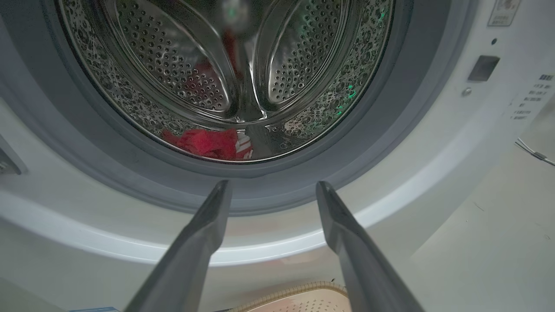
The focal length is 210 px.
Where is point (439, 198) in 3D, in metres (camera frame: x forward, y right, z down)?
(0.251, 0.198, 0.054)

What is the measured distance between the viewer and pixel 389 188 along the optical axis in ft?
0.80

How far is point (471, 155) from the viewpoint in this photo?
0.677ft

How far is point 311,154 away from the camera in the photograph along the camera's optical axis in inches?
9.67

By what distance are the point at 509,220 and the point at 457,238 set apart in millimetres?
229

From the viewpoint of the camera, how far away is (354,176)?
218 mm

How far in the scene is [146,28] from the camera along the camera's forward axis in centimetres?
38.6

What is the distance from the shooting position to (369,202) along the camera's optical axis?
255 mm

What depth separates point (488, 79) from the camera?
0.17 metres

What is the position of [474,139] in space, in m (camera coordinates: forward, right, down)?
(0.198, 0.192, -0.015)

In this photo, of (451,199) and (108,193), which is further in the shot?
(451,199)

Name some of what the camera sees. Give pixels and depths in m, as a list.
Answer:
- steel drum (173, 65): 0.440 m

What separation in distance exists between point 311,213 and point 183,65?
40.3cm

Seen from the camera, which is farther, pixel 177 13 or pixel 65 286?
pixel 177 13

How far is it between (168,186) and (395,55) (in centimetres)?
22.9

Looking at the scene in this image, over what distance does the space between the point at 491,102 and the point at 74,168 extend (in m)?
0.35

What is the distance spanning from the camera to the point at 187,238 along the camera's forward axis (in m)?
0.07

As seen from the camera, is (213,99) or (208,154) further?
(213,99)
